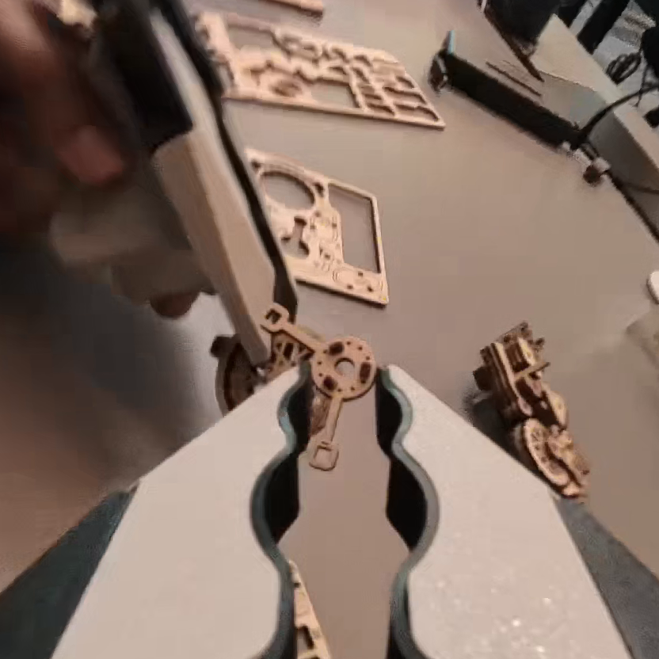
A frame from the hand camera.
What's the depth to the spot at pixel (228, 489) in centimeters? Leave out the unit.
9.3
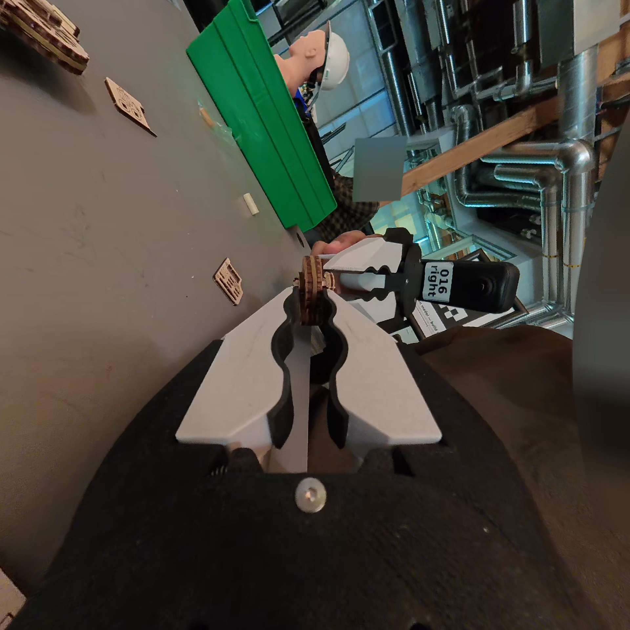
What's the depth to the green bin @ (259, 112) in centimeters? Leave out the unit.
38.2
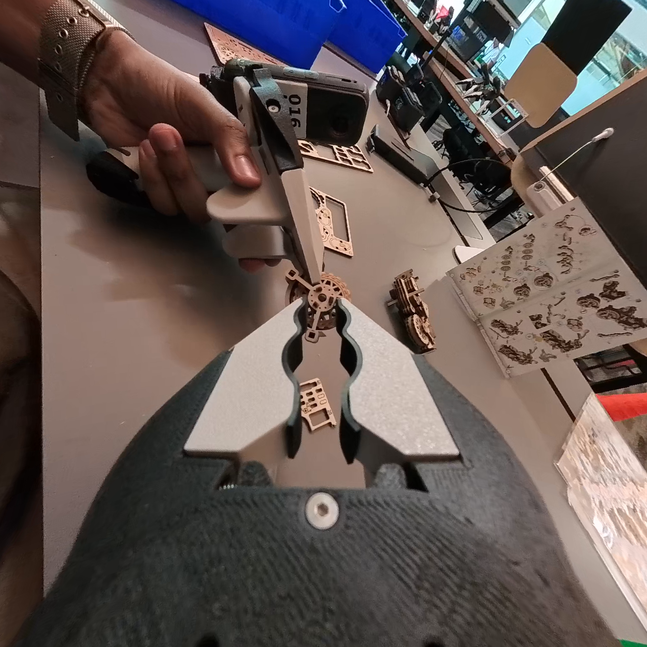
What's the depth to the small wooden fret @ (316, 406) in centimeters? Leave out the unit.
20.3
